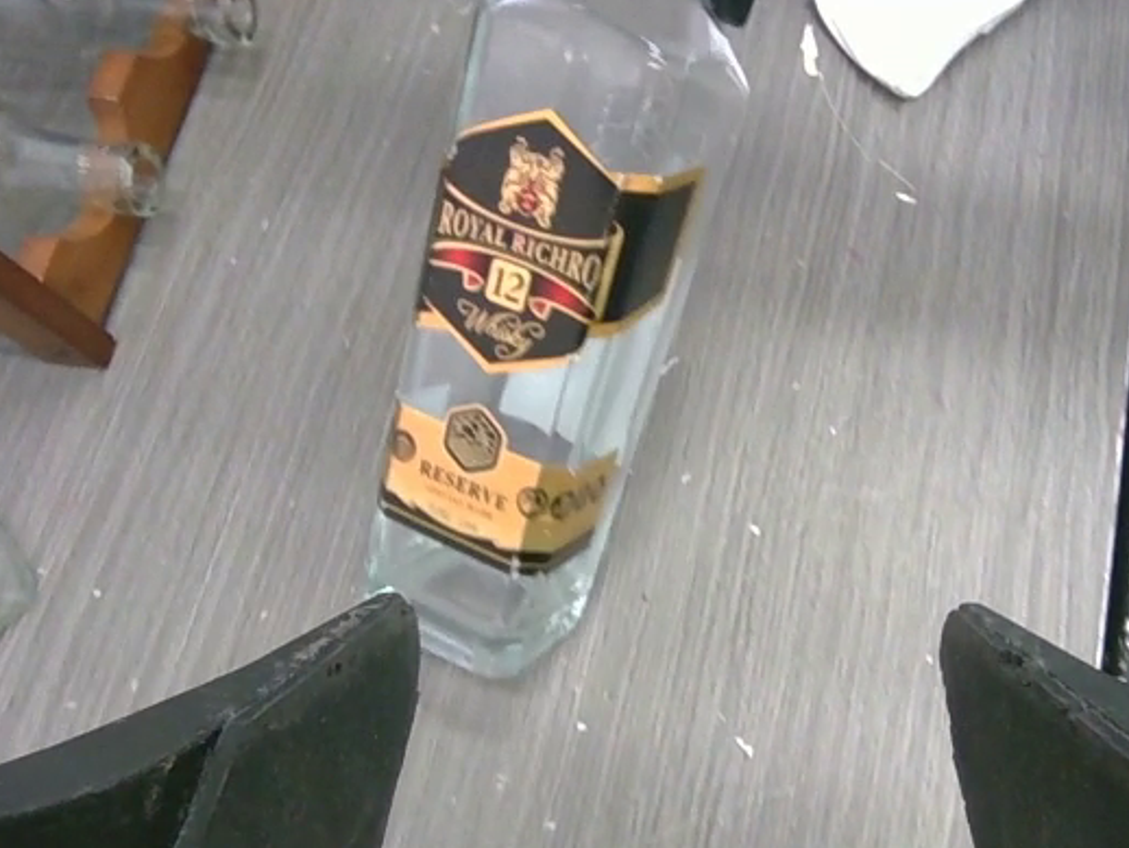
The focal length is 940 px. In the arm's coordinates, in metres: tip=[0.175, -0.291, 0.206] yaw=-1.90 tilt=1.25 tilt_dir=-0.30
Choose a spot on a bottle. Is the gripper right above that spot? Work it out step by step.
Bottle: at (604, 97)
Going straight down, the gripper lands at: (740, 755)
Gap right in the picture ≈ -0.023 m
Gap up in the picture ≈ 0.142 m
Picture right, in the arm's axes = (cos(yaw), sin(yaw)) = (cos(-1.90), sin(-1.90)) = (-0.323, -0.946)
Picture up, in the arm's axes = (-sin(yaw), cos(yaw)) = (0.946, -0.323)
Move = gap right · picture right + gap up · picture up = -0.023 · (-0.323, -0.946) + 0.142 · (0.946, -0.323) = (0.142, -0.024) m
New position = tip + move = (0.175, -0.291) + (0.142, -0.024) = (0.317, -0.315) m
Length of the move = √(0.142² + (-0.024)²) = 0.144 m
Lined up (within 0.02 m)? 0.144 ≥ 0.02, so no
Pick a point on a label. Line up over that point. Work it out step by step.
Label: at (489, 500)
Going straight down, the gripper lands at: (740, 755)
Gap right in the picture ≈ -0.068 m
Gap up in the picture ≈ 0.064 m
Picture right, in the arm's axes = (cos(yaw), sin(yaw)) = (cos(-1.90), sin(-1.90)) = (-0.323, -0.946)
Picture up, in the arm's axes = (-sin(yaw), cos(yaw)) = (0.946, -0.323)
Move = gap right · picture right + gap up · picture up = -0.068 · (-0.323, -0.946) + 0.064 · (0.946, -0.323) = (0.083, 0.044) m
New position = tip + move = (0.175, -0.291) + (0.083, 0.044) = (0.258, -0.247) m
Length of the move = √(0.083² + 0.044²) = 0.094 m
Lined up before the move (within 0.02 m)? 0.094 ≥ 0.02, so no
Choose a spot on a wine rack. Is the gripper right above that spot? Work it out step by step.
Wine rack: at (33, 297)
Going straight down, the gripper lands at: (740, 755)
Gap right in the picture ≈ -0.266 m
Gap up in the picture ≈ 0.167 m
Picture right, in the arm's axes = (cos(yaw), sin(yaw)) = (cos(-1.90), sin(-1.90)) = (-0.323, -0.946)
Picture up, in the arm's axes = (-sin(yaw), cos(yaw)) = (0.946, -0.323)
Move = gap right · picture right + gap up · picture up = -0.266 · (-0.323, -0.946) + 0.167 · (0.946, -0.323) = (0.244, 0.198) m
New position = tip + move = (0.175, -0.291) + (0.244, 0.198) = (0.419, -0.093) m
Length of the move = √(0.244² + 0.198²) = 0.314 m
Lined up (within 0.02 m)? 0.314 ≥ 0.02, so no
